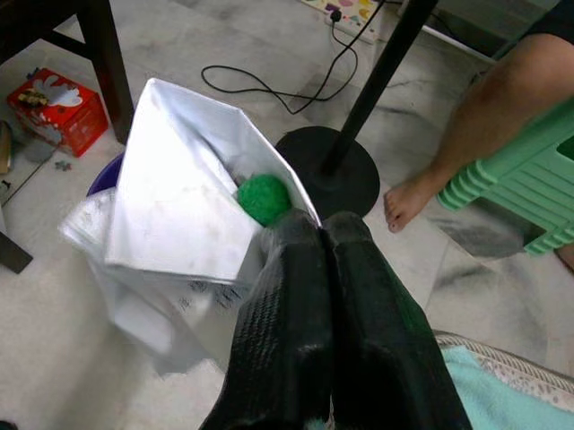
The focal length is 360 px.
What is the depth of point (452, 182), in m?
0.93
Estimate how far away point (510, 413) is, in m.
0.34
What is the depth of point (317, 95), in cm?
105.6
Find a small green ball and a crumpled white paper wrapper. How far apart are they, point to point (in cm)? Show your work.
Small green ball: at (262, 198), depth: about 11.1 cm
Crumpled white paper wrapper: at (183, 210), depth: about 10.4 cm
Offset in the image plane: about 2.2 cm
Depth offset = 11.1 - 10.4 = 0.7 cm
Total distance = sqrt(offset in the image plane^2 + depth offset^2) = sqrt(2.2^2 + 0.7^2) = 2.3 cm
